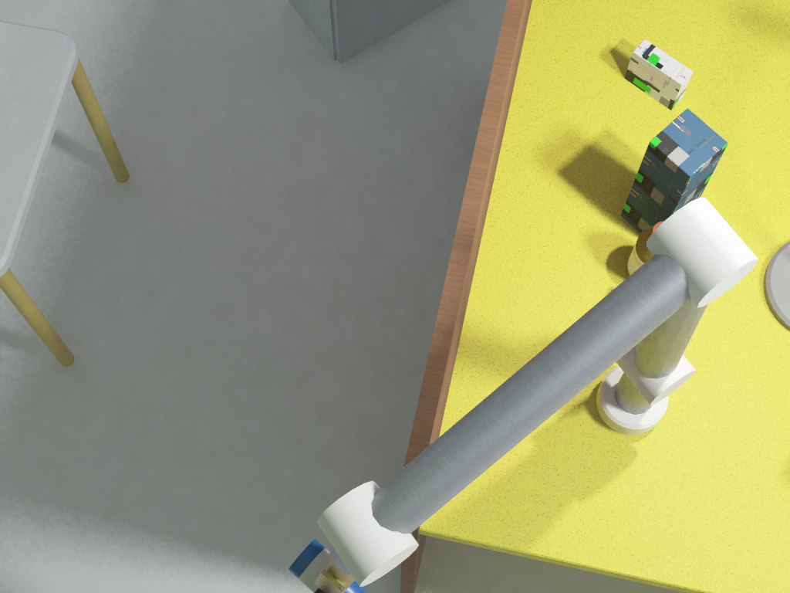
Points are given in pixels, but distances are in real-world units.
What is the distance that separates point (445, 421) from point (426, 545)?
619mm

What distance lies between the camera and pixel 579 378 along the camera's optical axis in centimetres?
112.0

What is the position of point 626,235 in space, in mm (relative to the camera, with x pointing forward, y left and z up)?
(1716, -317, 83)

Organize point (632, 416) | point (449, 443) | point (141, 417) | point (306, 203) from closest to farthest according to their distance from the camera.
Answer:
point (449, 443)
point (632, 416)
point (141, 417)
point (306, 203)

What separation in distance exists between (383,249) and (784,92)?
84.6 cm

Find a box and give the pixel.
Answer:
[658,74]

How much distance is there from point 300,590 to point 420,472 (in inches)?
42.40

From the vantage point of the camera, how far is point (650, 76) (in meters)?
1.756

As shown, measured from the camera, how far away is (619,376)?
160.6 centimetres

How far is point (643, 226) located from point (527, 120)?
232 millimetres

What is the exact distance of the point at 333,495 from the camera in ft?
7.250

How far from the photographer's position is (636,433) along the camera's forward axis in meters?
1.604

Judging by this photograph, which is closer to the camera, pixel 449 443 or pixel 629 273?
pixel 449 443

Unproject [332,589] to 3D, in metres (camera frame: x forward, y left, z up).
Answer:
(1.292, 0.064, -0.301)

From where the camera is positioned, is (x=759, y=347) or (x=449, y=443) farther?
(x=759, y=347)

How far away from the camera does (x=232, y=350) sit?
90.85 inches

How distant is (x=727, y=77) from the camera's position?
180.6cm

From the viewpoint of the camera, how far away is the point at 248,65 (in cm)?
252.9
